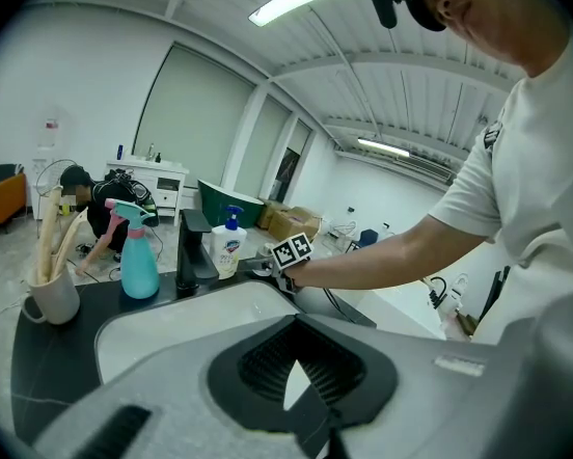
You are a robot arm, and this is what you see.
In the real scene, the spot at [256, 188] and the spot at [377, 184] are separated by 3375 millimetres, point to point.
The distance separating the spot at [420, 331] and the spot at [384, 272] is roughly 1155 millimetres.
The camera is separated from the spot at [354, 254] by 335 millimetres.
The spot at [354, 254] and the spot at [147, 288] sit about 444 millimetres from each other.
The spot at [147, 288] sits 237 millimetres from the camera.
